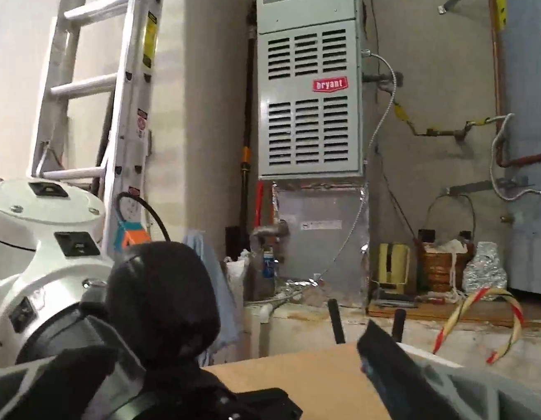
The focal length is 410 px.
How far back from the lens is the surface at <154, 40>? Answer in cm. Round it. Write numbers in words.
One hundred thirty-four centimetres.
what depth is the surface at <452, 300> at
Answer in cm. Round it. Write numbers in words.
One hundred forty-three centimetres.
how much farther is the surface at <357, 1> compared to the surface at <88, 256>
Answer in cm. Round it. Write numbers in words.
One hundred fifteen centimetres.
From this vantage point, how far off is the surface at <276, 75>? Answer in cm. Round it. Write numbers in words.
One hundred forty-two centimetres.
Along the viewing direction, how far away is the surface at <419, 344>? Answer in cm. Round it. Write numbers in words.
One hundred nineteen centimetres.
Give the depth of the surface at <61, 226> relative to the camera. Answer in cm. Round it. Write numbers in words.
Twenty-one centimetres.
